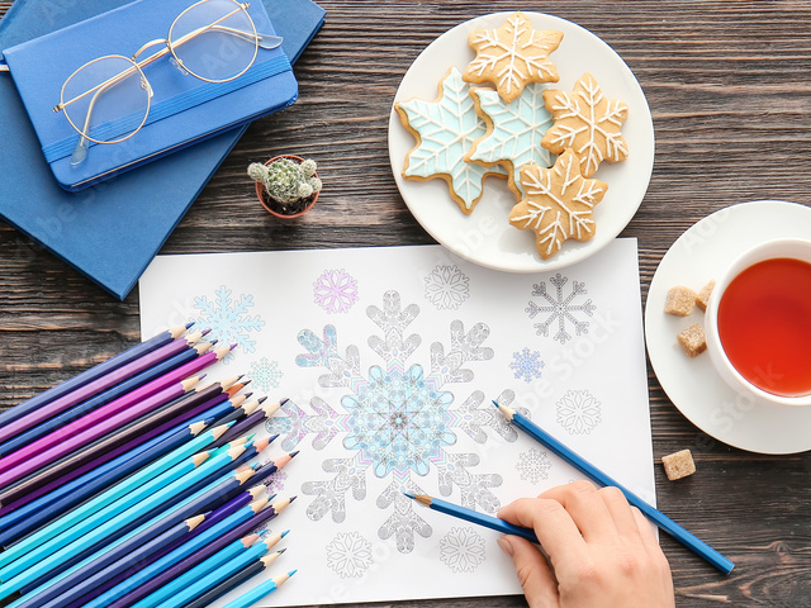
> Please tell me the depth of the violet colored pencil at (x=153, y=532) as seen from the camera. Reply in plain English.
The camera sees the violet colored pencil at (x=153, y=532) at a depth of 545 millimetres.
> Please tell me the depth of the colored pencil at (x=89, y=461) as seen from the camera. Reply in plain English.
The camera sees the colored pencil at (x=89, y=461) at a depth of 546 millimetres.
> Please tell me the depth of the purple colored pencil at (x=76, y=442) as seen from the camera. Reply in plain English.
The camera sees the purple colored pencil at (x=76, y=442) at a depth of 544 millimetres.
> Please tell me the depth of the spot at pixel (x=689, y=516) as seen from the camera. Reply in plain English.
The camera sees the spot at pixel (x=689, y=516) at a depth of 566 millimetres.
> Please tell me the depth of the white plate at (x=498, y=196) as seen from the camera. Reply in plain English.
The camera sees the white plate at (x=498, y=196) at a depth of 560 millimetres.
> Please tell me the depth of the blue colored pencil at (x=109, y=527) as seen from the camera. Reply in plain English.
The camera sees the blue colored pencil at (x=109, y=527) at a depth of 541 millimetres.
